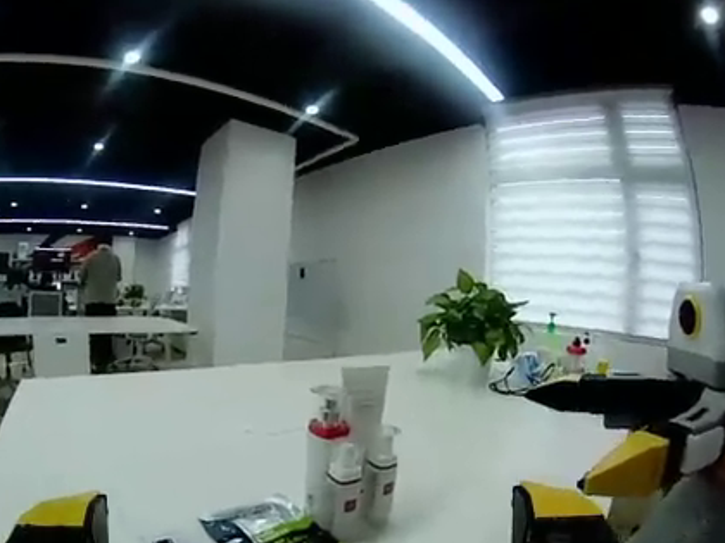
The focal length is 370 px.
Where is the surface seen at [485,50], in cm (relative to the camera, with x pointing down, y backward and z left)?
(-164.9, -223.4, -95.9)

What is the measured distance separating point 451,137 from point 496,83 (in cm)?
86.0

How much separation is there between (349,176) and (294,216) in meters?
0.960

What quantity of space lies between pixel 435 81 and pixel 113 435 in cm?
310.7

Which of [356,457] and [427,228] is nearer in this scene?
[356,457]

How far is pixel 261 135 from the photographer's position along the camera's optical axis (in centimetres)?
309.6

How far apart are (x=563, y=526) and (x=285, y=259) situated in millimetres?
3282

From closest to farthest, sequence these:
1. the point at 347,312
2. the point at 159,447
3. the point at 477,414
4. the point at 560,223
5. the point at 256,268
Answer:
the point at 159,447 → the point at 477,414 → the point at 560,223 → the point at 256,268 → the point at 347,312

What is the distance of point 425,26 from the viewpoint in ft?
5.593

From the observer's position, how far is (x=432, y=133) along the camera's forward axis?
125.48 inches

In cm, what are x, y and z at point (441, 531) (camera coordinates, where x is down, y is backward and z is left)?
(29.2, -33.7, -10.4)

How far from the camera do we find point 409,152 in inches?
131.92

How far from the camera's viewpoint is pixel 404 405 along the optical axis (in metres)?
0.869

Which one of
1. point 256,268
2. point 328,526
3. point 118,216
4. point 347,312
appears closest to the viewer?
point 328,526

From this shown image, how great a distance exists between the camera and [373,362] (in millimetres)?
1470

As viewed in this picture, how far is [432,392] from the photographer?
3.392 feet

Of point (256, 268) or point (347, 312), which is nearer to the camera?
point (256, 268)

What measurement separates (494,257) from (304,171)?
8.812ft

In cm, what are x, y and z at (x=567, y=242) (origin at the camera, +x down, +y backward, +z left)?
(-25.8, -230.5, -145.7)

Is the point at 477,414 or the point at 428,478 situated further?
the point at 477,414

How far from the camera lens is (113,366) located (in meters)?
3.261

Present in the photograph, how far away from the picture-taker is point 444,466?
0.521 m

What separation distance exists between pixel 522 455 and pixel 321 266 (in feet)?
11.203
